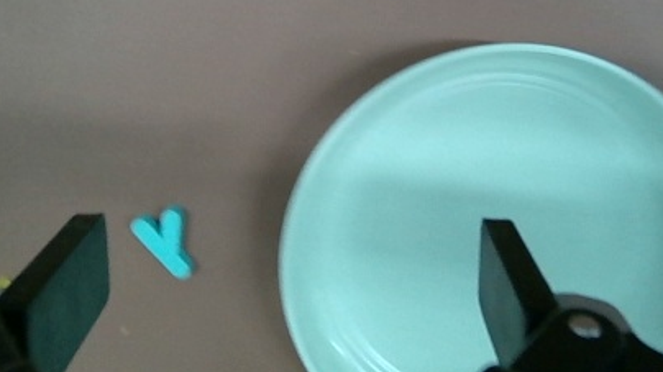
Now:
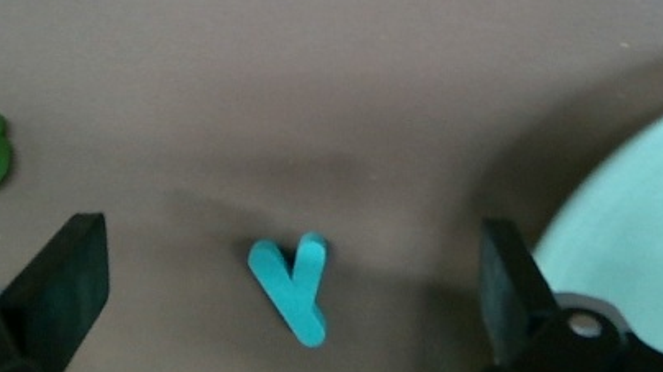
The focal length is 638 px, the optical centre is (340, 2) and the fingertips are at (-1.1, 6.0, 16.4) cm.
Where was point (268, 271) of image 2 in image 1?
[145, 233]
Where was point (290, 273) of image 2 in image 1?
[159, 232]
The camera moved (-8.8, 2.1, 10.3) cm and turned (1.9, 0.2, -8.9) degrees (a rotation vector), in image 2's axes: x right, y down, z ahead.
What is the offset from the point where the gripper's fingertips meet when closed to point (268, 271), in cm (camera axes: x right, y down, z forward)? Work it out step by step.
In image 1: (145, 233)
Lens distortion: small
Corrected for the turn = (145, 233) rotated by (-1.9, -0.2, 8.9) degrees = (105, 224)
Disparity in x = 105 − 268 = -163 px
Pixels from centre = 105 − 340 = -235 px
Depth = (focal length × move right − pixels from centre × move ahead) ÷ disparity = (638 × (-8.8) − (-235) × 10.3) ÷ (-163) = (-5614.4 − (-2420.5)) ÷ (-163) = -3193.9 ÷ (-163) = 19.6 cm
Right of the camera = (x − centre x) × depth ÷ focal length = (268 − 340) × 19.6 ÷ 638 = -2.2 cm
Down from the camera = (y − centre y) × depth ÷ focal length = (271 − 2) × 19.6 ÷ 638 = 8.3 cm
From the fingertips = (right, down, depth) − fingertips = (-2.2, 8.3, 19.6) − (-1.1, 6.0, 16.4) = (-1.1, 2.3, 3.2) cm
Is that point where the fingertips would close? no
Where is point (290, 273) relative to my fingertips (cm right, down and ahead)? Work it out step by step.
In image 1: (159, 232)
Lens distortion: small
Corrected for the turn = (159, 232) rotated by (-1.9, -0.2, 8.9) degrees = (119, 225)
Disparity in x = 119 − 290 = -171 px
Pixels from centre = 119 − 340 = -221 px
Depth = (focal length × move right − pixels from centre × move ahead) ÷ disparity = (638 × (-8.8) − (-221) × 10.3) ÷ (-171) = (-5614.4 − (-2276.3)) ÷ (-171) = -3338.1 ÷ (-171) = 19.5 cm
Right of the camera = (x − centre x) × depth ÷ focal length = (290 − 340) × 19.5 ÷ 638 = -1.5 cm
Down from the camera = (y − centre y) × depth ÷ focal length = (273 − 2) × 19.5 ÷ 638 = 8.3 cm
From the fingertips = (right, down, depth) − fingertips = (-1.5, 8.3, 19.5) − (-1.1, 6.0, 16.4) = (-0.4, 2.3, 3.1) cm
Is that point where the fingertips would close? no
